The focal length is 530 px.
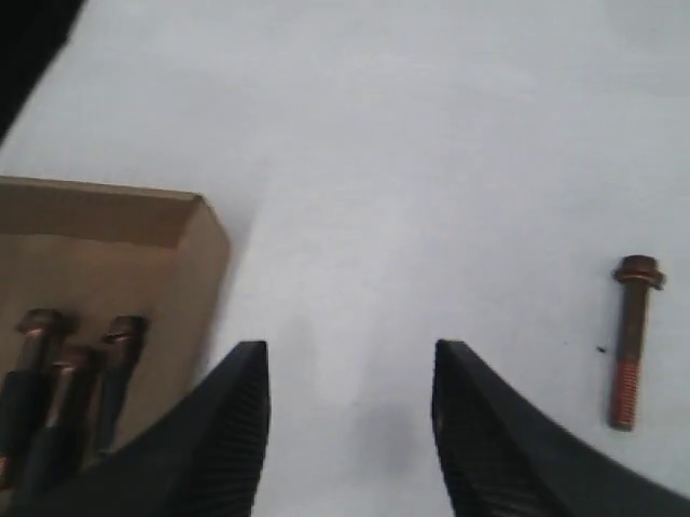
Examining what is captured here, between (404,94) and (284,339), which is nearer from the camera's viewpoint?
(284,339)

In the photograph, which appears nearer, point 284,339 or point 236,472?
point 236,472

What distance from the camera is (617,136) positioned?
0.940 feet

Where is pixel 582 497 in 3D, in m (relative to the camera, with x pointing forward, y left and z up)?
(0.063, -0.028, -0.031)

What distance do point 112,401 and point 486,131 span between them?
0.751 ft

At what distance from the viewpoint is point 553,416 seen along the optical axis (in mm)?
224

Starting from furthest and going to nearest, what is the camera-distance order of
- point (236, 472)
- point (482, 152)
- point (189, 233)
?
point (482, 152) → point (189, 233) → point (236, 472)

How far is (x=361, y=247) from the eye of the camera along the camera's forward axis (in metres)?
0.27

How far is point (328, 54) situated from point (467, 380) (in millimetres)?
278

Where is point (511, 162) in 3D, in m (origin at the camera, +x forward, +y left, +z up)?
(0.285, -0.088, 0.039)

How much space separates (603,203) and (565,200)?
0.059 feet

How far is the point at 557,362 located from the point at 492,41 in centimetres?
19.8

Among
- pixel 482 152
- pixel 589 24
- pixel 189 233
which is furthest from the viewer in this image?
pixel 589 24

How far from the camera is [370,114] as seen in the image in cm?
30.8

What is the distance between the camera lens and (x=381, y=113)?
30.8 cm

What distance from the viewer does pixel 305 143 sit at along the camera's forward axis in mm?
302

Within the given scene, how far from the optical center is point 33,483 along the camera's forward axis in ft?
0.70

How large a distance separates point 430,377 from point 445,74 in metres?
0.18

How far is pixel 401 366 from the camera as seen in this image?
0.782ft

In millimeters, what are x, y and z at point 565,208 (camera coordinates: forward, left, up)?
(269, -110, 14)

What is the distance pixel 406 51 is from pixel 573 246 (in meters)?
0.16

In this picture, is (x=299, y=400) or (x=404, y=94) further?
(x=404, y=94)

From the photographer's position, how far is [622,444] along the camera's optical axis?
0.22 m
